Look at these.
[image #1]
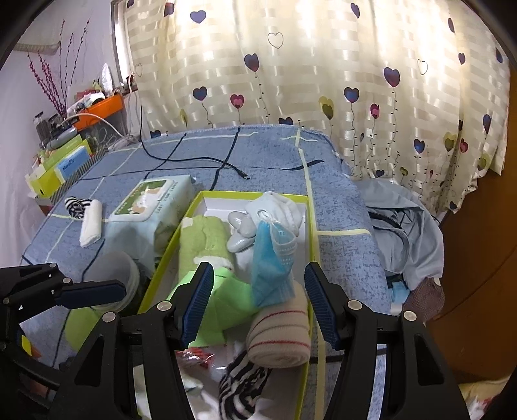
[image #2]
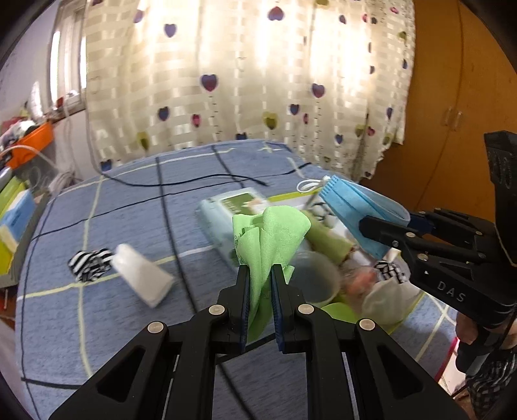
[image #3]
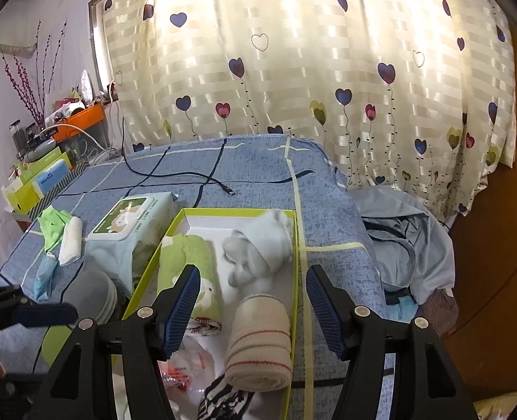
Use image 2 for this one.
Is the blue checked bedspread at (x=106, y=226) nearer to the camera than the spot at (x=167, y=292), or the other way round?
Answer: The spot at (x=167, y=292).
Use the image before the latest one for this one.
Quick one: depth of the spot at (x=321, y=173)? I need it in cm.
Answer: Approximately 47.9 cm.
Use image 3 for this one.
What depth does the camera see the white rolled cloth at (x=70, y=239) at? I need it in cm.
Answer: Approximately 26.3 cm.
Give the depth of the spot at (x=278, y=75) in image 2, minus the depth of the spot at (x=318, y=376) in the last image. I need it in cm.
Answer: 41.7 cm.
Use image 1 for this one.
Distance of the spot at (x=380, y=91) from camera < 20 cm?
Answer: Nope.
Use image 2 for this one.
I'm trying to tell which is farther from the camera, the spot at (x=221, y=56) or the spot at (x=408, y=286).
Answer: The spot at (x=221, y=56).
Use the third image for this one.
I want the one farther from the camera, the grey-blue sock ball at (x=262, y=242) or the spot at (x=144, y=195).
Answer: The spot at (x=144, y=195).
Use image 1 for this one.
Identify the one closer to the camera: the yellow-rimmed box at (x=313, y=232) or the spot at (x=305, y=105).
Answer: The yellow-rimmed box at (x=313, y=232).
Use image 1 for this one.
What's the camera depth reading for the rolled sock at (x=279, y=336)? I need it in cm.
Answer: Approximately 11.2 cm.
